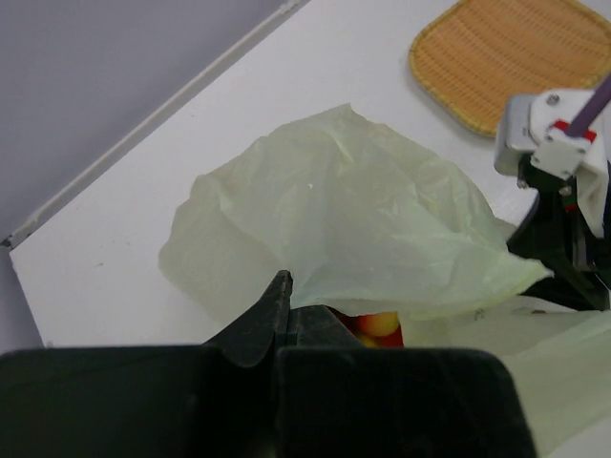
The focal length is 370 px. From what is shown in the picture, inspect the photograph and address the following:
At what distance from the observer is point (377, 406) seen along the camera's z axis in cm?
3.0

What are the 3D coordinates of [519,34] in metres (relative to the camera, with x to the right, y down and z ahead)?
(0.263, -0.248, 0.459)

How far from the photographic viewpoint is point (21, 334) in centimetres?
54.6

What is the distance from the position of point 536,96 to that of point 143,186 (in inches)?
20.33

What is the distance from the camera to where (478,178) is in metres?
0.433

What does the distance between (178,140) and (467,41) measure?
424 millimetres

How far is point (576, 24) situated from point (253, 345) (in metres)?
0.561

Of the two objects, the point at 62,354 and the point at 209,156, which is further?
the point at 209,156

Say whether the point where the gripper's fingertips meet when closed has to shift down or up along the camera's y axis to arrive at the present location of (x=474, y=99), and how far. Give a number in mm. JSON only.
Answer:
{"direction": "up", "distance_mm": 179}

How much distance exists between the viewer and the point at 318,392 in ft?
0.102

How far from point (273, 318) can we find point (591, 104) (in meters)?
0.186

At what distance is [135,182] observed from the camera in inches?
22.16

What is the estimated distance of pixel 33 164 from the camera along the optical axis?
557 mm

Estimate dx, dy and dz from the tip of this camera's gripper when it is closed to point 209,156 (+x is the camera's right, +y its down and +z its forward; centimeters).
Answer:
(-13.7, -12.9, 39.1)

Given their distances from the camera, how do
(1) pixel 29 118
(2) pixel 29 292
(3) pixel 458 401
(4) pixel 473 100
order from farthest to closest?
(2) pixel 29 292 → (1) pixel 29 118 → (4) pixel 473 100 → (3) pixel 458 401

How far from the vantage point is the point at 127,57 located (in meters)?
0.519

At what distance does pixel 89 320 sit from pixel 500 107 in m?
0.603

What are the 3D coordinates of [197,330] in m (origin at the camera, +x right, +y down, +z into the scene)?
(-0.140, 0.122, 0.471)

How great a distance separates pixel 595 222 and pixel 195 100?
1.777 feet

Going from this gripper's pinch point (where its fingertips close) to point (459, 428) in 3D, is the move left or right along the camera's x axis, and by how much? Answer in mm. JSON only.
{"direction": "right", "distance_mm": 18}

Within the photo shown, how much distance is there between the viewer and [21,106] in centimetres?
48.8

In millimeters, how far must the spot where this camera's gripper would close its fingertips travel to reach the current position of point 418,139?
373

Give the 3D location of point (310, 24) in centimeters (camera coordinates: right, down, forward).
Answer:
(0.4, -31.8, 56.0)

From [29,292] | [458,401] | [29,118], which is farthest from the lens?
[29,292]

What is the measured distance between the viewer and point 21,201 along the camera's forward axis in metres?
0.592

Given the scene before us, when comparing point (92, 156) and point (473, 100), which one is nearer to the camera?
point (473, 100)

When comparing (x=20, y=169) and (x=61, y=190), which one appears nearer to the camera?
(x=20, y=169)
